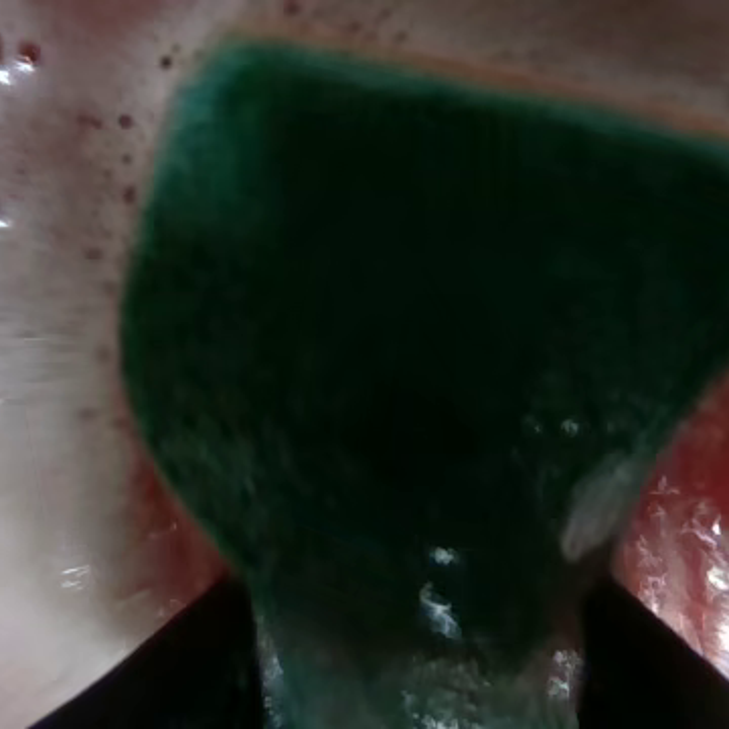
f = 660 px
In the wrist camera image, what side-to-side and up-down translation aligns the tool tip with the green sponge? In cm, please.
0.6 right and 4.7 up
